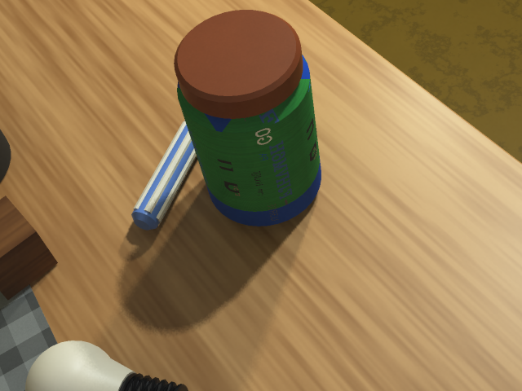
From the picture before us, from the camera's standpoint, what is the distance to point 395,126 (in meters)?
0.454

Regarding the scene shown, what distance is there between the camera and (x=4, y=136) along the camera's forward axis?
0.481 metres

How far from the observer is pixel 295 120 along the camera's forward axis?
0.365m

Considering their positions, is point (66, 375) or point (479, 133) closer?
point (66, 375)

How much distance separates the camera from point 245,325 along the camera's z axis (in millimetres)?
394

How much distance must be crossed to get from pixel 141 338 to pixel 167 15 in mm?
241

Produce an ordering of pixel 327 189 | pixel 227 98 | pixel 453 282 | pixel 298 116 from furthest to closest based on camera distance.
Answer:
pixel 327 189
pixel 453 282
pixel 298 116
pixel 227 98

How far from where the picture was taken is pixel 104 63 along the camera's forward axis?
20.36 inches

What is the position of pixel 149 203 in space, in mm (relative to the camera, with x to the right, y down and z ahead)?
(-61, 4, 425)

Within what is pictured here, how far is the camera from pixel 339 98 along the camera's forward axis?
1.549 ft

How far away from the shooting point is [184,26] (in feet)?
1.732

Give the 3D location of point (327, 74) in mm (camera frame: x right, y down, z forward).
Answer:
(41, -76, 485)

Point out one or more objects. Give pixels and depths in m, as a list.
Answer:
- screwdriver (165,181): 0.433 m

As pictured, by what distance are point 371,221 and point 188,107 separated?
12.1cm

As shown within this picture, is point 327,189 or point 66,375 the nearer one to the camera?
point 66,375

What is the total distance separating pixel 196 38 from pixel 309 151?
0.080m

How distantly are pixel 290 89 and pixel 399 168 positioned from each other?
111 millimetres

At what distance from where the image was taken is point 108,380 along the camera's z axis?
0.347 meters
